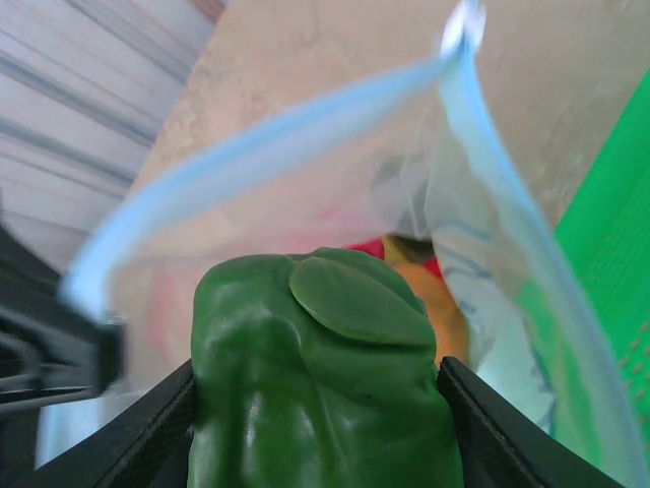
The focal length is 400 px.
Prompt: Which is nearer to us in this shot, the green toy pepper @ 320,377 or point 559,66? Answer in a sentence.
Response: Of the green toy pepper @ 320,377 and point 559,66, nearest the camera position is the green toy pepper @ 320,377.

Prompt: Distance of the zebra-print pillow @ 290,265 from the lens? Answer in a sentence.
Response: I don't see any zebra-print pillow in this image.

